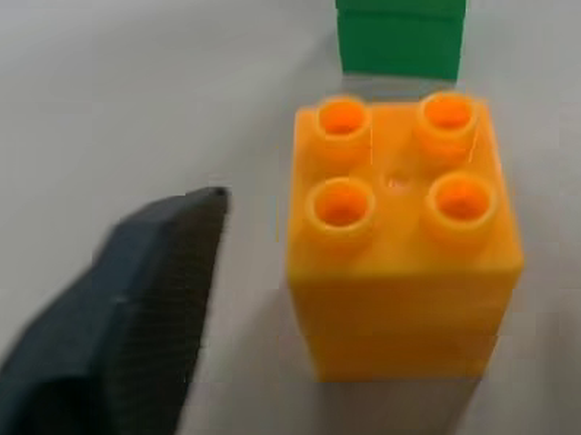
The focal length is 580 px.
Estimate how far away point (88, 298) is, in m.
0.064
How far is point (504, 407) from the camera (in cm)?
9.9
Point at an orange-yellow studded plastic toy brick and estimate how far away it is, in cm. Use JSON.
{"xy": [406, 260], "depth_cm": 8.1}
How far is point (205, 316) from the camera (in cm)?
9.1
